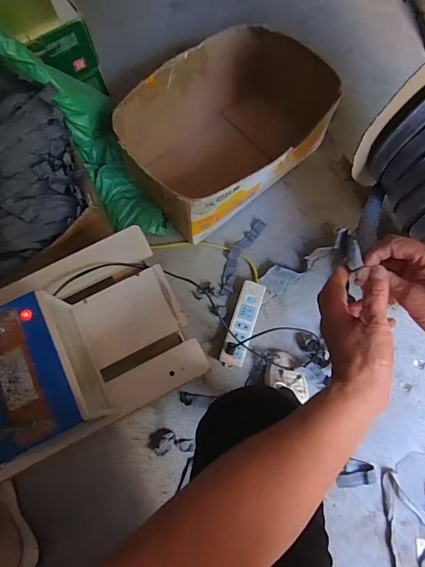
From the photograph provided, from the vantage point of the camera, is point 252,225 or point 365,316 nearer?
point 365,316

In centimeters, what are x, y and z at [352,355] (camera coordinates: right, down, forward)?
(12.6, 6.5, 32.4)

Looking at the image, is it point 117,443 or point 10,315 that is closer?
point 10,315

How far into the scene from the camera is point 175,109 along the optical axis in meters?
0.884

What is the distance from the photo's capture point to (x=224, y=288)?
850 millimetres

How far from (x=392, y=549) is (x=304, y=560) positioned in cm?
48.4

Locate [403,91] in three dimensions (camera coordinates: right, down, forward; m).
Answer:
(0.251, -0.253, 0.473)

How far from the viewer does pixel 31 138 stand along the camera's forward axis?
0.679 meters

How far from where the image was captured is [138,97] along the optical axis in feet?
2.615

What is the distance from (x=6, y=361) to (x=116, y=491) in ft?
1.574

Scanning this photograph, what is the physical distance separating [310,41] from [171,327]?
99.0 cm

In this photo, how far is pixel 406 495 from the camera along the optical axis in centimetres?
72.7

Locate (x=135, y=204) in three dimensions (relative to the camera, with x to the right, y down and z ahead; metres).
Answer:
(-0.188, -0.194, 0.880)

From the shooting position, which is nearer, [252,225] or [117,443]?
[117,443]

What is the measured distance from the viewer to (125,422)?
0.790m

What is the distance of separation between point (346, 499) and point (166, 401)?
0.423 metres

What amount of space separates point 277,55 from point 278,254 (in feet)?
1.495

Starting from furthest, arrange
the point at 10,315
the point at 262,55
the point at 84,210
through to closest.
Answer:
the point at 262,55 → the point at 84,210 → the point at 10,315

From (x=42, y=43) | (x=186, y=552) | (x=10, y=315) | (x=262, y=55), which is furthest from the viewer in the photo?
(x=262, y=55)

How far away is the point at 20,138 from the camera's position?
0.664m

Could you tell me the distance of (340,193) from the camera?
0.894 metres

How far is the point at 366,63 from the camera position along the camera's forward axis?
101.3 cm

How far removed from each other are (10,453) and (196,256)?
21.73 inches
